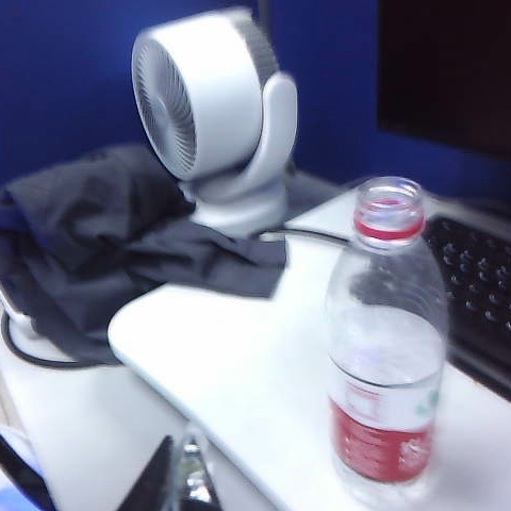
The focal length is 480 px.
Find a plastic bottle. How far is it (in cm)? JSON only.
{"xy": [385, 303], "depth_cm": 23.6}
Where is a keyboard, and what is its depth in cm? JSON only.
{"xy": [501, 284], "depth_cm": 44.6}
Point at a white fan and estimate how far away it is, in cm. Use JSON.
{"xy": [215, 100], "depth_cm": 58.4}
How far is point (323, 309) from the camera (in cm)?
50.1
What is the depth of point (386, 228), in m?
0.224
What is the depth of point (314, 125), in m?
0.827
